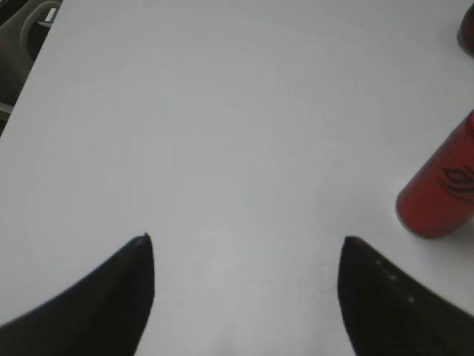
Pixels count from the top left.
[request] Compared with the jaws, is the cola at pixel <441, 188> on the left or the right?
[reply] right
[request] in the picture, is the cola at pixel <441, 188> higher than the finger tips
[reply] yes
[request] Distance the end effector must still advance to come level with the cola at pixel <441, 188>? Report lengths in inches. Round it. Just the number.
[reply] 6
